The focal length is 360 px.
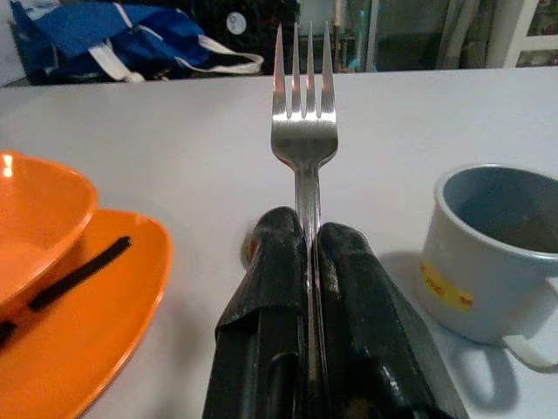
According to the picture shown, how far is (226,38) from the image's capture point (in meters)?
0.913

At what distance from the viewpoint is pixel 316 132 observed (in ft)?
0.435

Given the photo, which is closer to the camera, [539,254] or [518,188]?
[539,254]

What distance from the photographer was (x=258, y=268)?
73mm

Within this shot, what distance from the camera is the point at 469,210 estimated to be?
0.232 metres

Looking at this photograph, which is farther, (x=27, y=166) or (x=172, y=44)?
(x=172, y=44)

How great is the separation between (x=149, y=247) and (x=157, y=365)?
101mm

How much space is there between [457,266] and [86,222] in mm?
232

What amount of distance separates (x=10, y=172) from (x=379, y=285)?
1.106ft

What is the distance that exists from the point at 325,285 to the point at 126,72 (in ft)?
2.607

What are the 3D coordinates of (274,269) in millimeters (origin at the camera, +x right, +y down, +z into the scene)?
(-2, 12, 71)

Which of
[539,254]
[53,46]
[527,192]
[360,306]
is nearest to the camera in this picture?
[360,306]

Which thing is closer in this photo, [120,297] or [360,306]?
[360,306]

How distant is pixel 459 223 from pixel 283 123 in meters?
0.111

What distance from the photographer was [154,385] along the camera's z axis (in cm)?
20.5

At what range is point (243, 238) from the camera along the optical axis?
0.302m

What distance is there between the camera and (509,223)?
0.226 m

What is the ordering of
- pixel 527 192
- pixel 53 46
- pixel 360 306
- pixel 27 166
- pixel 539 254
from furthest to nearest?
pixel 53 46, pixel 27 166, pixel 527 192, pixel 539 254, pixel 360 306

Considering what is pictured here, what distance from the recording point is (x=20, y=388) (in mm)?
205

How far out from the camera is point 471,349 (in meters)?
0.211

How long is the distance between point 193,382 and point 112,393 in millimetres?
46

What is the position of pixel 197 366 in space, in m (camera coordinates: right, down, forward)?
(-0.051, 0.095, 0.213)

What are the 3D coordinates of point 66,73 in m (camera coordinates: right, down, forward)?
(-0.475, -0.297, 0.775)
